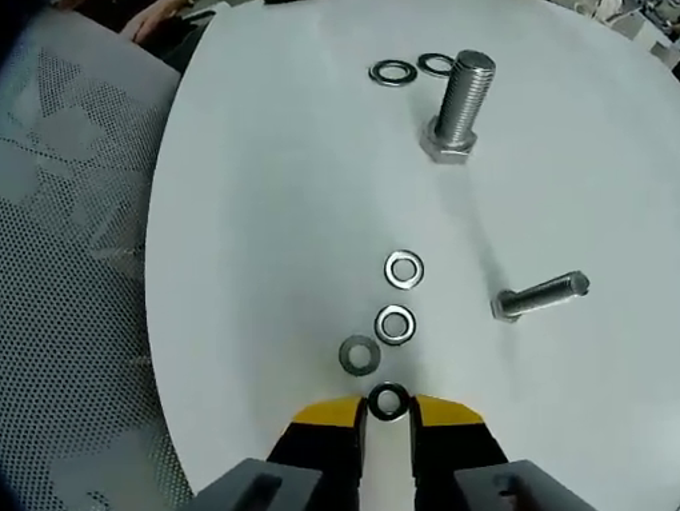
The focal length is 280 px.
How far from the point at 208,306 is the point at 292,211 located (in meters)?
0.065

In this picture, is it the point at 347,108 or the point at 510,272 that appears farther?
the point at 347,108

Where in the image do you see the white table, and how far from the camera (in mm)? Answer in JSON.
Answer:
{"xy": [264, 223], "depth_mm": 142}

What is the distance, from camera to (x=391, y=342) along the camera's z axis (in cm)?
11.7

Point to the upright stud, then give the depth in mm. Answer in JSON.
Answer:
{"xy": [460, 99], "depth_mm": 101}

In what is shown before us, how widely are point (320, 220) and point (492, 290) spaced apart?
3.55 inches

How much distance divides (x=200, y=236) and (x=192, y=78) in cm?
18.9

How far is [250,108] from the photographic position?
0.573ft

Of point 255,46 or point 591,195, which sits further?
point 255,46

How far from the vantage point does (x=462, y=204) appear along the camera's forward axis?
13.4 cm

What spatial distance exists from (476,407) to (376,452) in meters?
0.050

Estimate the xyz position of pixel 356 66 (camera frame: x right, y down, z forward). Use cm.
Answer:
(0.8, -14.5, 18.0)

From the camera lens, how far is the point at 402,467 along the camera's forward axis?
97 mm

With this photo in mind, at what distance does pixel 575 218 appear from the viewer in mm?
125

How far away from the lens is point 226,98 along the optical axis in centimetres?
18.5

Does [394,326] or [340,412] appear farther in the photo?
[394,326]

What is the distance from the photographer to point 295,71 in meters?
0.185

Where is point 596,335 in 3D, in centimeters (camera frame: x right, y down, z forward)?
(14.0, 4.2, 10.2)

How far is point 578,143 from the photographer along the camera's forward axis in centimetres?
14.3
